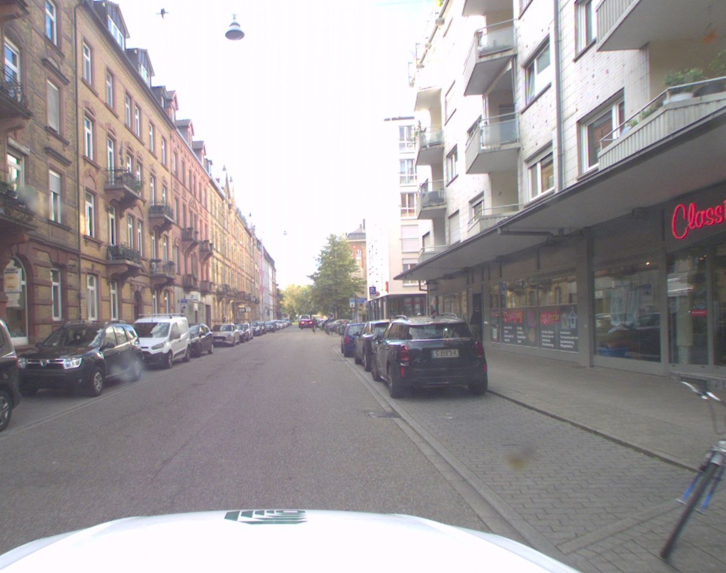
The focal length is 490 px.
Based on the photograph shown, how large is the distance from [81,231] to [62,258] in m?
2.11

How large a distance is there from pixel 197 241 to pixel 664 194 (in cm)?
3246

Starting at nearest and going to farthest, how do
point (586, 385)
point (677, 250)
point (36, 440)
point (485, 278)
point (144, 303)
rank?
point (36, 440)
point (586, 385)
point (677, 250)
point (485, 278)
point (144, 303)

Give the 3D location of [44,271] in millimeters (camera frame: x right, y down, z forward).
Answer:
(-11495, -588, 15941)

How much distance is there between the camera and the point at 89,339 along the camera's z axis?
39.6 ft

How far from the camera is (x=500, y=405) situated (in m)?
8.86

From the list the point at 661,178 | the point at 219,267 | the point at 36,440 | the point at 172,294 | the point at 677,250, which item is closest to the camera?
the point at 36,440

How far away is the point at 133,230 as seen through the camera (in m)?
25.8

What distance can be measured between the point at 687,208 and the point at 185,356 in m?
15.3

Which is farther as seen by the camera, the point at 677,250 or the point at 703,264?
the point at 703,264

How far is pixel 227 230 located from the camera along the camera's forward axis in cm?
5711

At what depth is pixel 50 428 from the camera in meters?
6.64

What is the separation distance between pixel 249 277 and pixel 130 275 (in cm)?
5446

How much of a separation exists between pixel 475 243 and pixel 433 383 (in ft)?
25.0

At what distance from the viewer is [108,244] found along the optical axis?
862 inches

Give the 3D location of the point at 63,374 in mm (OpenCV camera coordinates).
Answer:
(-6207, 1789, 9129)

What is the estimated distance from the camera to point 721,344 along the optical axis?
490 inches

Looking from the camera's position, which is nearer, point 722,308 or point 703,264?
point 722,308

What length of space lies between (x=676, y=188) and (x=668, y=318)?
247 centimetres

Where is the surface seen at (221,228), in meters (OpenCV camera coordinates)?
(-15.74, -6.35, 52.62)

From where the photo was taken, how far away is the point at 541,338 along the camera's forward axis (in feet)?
52.7

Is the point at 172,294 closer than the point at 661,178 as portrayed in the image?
No

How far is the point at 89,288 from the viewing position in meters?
20.1
